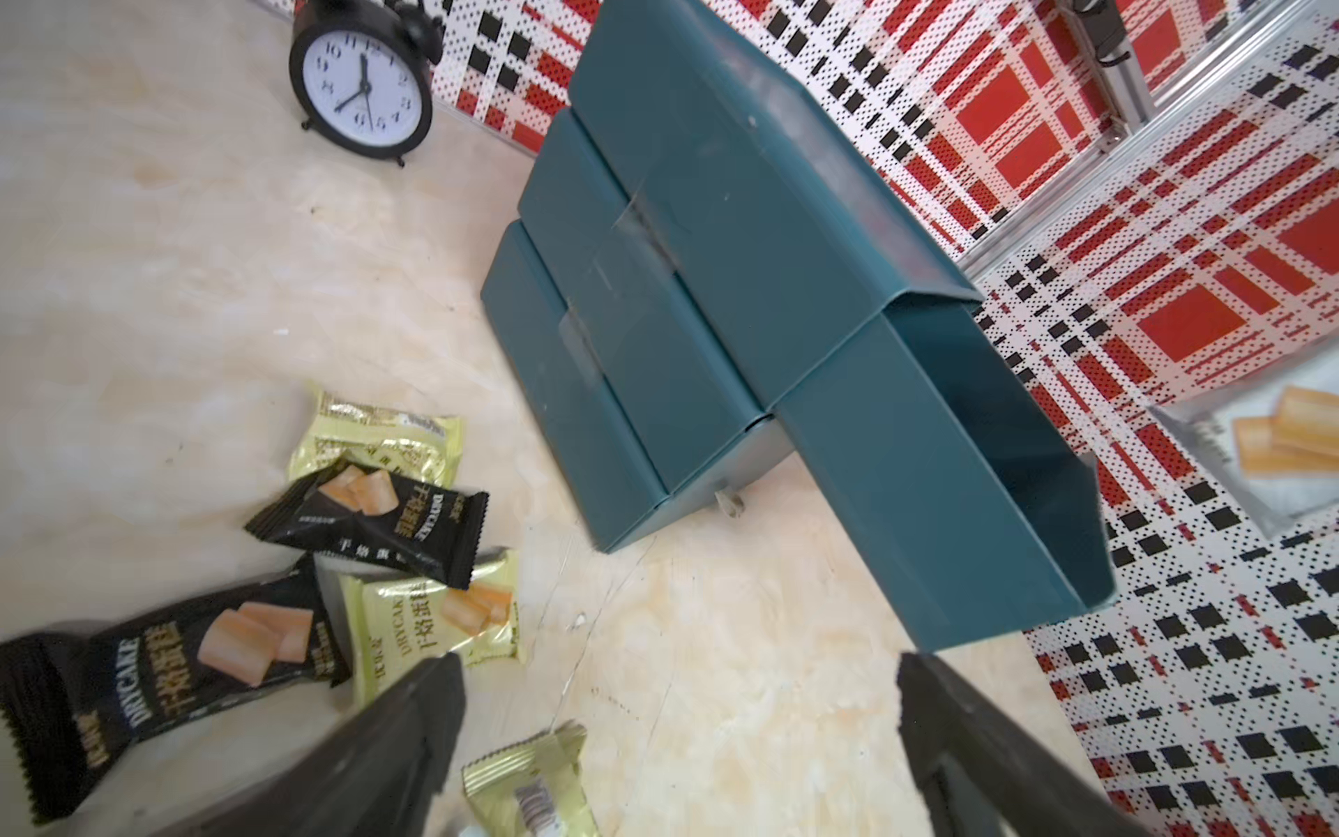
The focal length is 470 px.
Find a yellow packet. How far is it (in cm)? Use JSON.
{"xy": [528, 776], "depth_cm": 20.5}
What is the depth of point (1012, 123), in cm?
64.9
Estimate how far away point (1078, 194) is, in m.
0.71
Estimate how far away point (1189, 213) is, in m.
0.61
